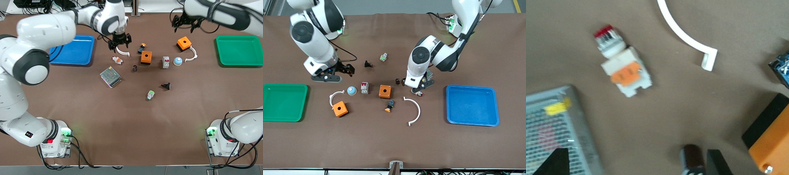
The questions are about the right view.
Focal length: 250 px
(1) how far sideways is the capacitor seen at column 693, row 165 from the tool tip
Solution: Right: 56 mm.
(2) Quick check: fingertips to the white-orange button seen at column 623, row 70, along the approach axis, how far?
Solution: 109 mm.
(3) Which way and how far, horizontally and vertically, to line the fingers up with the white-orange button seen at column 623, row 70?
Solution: Left: 22 mm, then up: 53 mm.
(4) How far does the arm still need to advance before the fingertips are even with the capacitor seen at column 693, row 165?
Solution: 109 mm.
